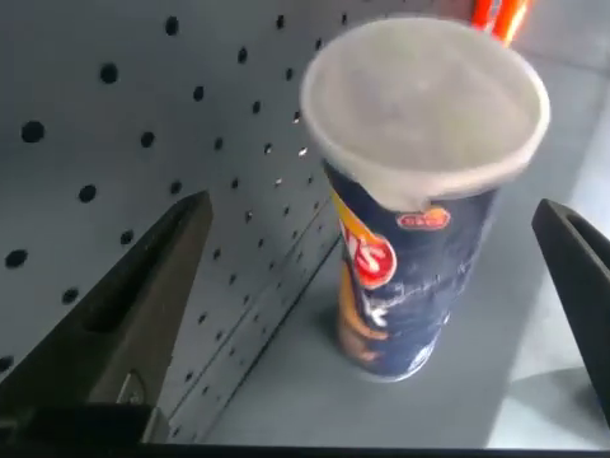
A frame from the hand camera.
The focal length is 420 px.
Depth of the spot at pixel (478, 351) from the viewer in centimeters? It's roughly 27.7 cm from the lens.
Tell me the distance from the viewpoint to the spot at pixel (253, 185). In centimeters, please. About 20.2 cm.
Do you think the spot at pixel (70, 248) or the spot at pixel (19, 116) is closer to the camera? The spot at pixel (19, 116), by the look of it.
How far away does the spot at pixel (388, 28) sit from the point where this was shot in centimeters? Close to 12.9 cm.
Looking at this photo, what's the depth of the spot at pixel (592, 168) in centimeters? Roughly 37.1 cm from the viewpoint.
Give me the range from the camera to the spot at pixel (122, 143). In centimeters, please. It's 13.6 cm away.
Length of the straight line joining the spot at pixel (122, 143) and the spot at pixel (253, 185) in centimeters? I'd say 7.4 cm.
